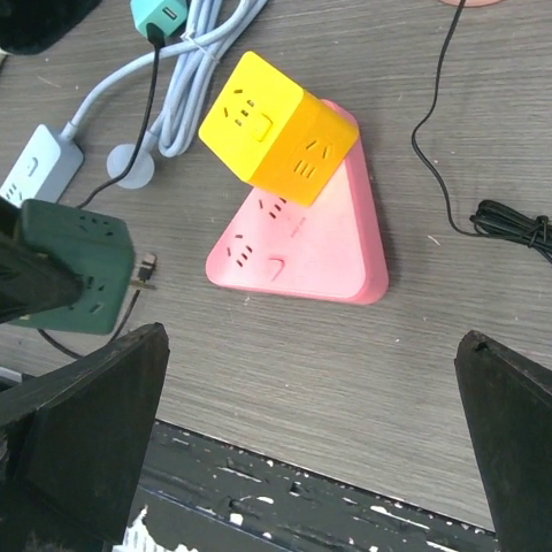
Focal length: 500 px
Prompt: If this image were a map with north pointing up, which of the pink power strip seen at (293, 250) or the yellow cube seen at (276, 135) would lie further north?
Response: the yellow cube

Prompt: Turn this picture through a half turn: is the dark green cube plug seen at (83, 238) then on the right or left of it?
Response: right

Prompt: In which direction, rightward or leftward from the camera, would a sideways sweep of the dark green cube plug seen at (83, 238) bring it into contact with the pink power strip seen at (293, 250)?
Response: rightward

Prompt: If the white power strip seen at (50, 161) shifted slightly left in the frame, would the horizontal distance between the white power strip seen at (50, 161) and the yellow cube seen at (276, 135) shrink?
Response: no

